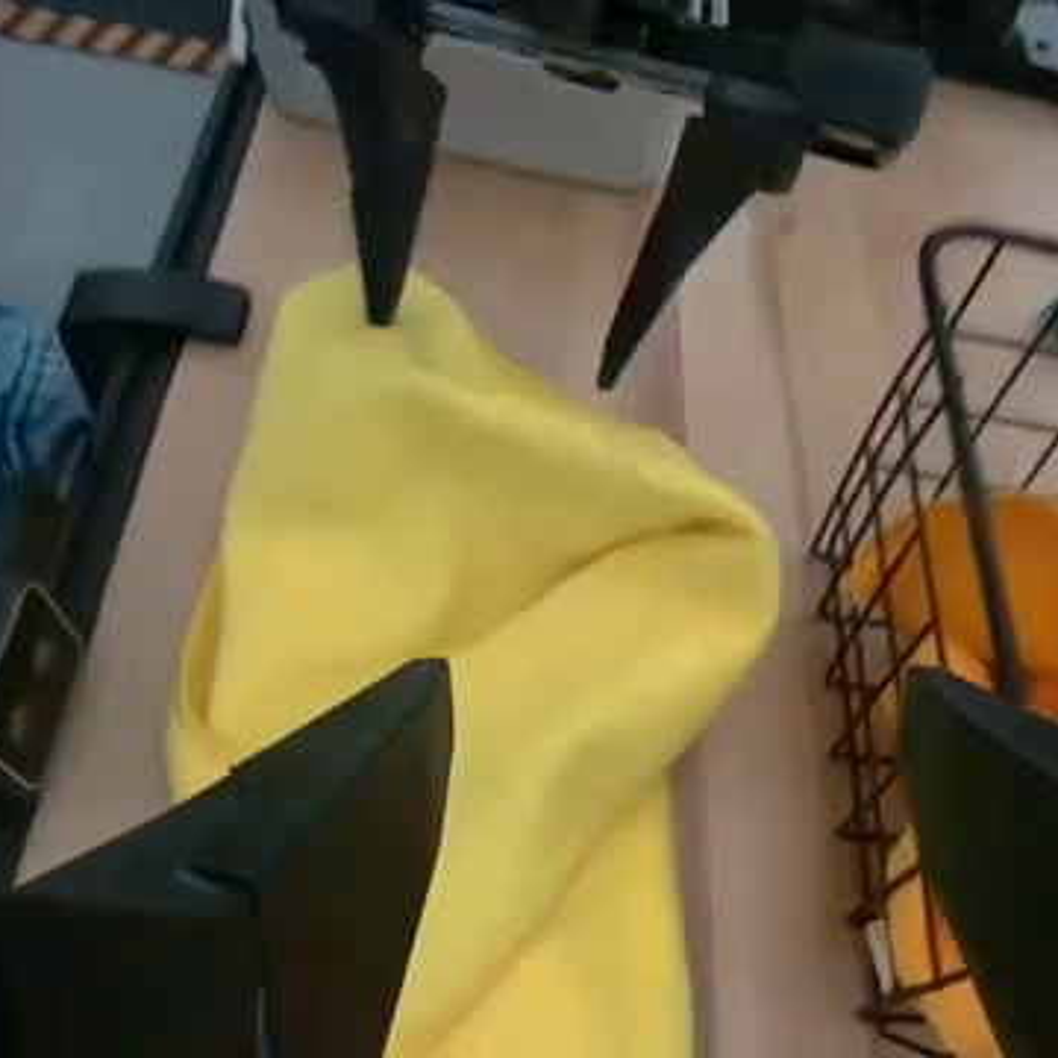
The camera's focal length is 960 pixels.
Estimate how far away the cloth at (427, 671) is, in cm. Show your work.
Actual size ~ 14.3 cm
Endpoints: (192, 625), (700, 725)
Apparent size = sqrt((700 - 192)**2 + (725 - 625)**2) = 518 px
Distance = focal length * actual size / apparent size = 960 * 14.3 / 518 = 26.5 cm
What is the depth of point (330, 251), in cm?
37.2
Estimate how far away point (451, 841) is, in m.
0.233
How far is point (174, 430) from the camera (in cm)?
31.6
